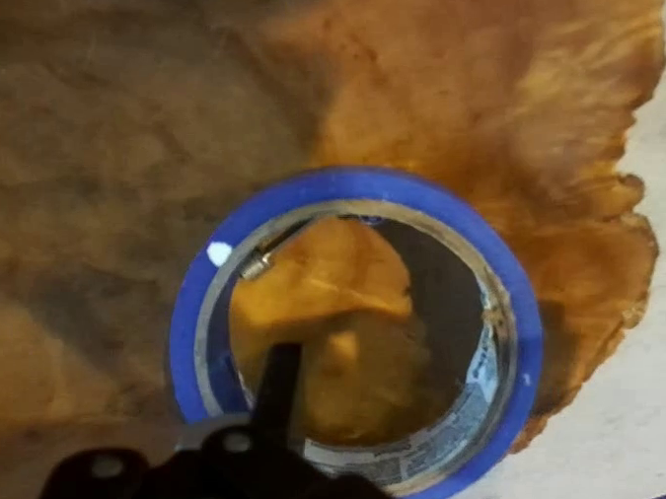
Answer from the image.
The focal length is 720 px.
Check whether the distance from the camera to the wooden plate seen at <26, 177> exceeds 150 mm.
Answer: yes
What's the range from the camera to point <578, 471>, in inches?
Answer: Roughly 11.6 in from the viewpoint.
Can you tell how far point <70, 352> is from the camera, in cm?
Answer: Roughly 20.7 cm from the viewpoint.
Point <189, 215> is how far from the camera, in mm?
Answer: Roughly 197 mm.
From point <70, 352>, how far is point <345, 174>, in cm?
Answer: approx 9.5 cm
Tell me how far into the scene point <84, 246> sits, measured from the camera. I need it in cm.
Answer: I'd estimate 19.6 cm.
